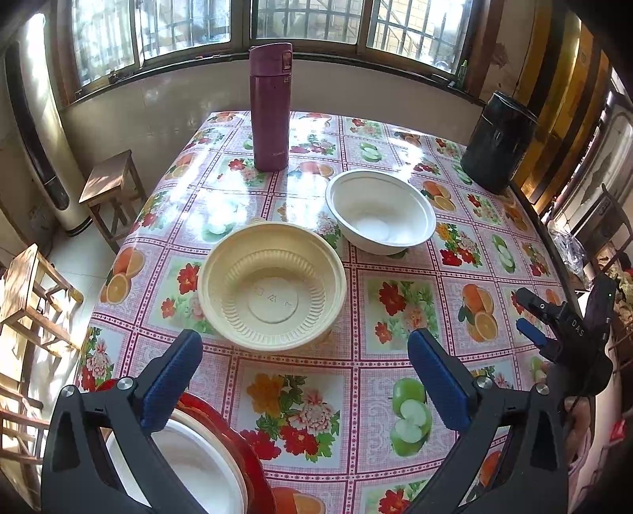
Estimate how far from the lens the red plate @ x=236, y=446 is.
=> 14.1 cm
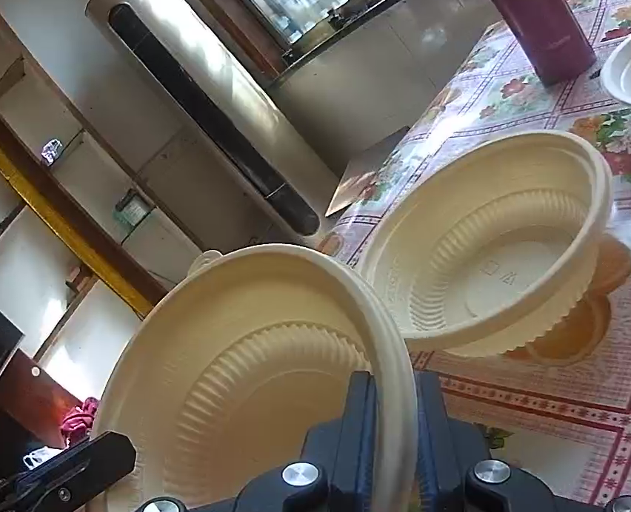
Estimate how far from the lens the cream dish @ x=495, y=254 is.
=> 25.3 cm
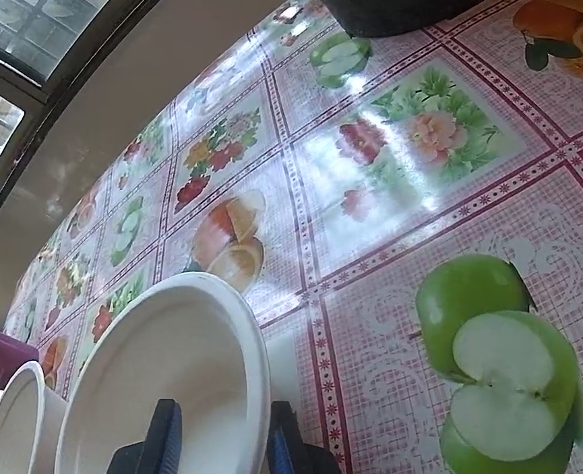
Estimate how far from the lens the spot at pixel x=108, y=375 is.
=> 17.7 cm
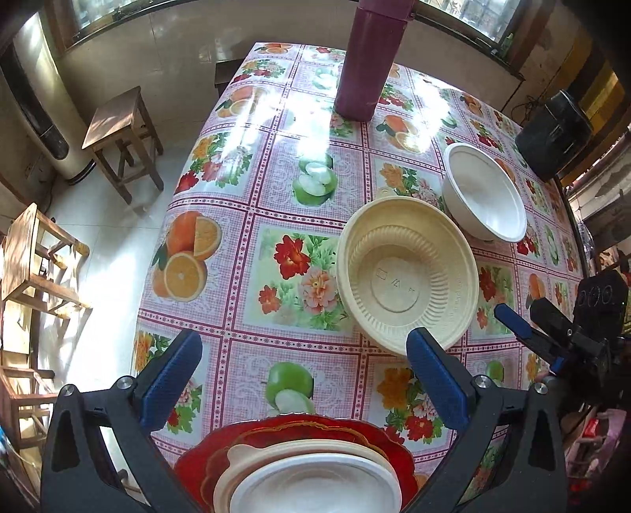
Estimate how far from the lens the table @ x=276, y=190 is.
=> 25.4 cm
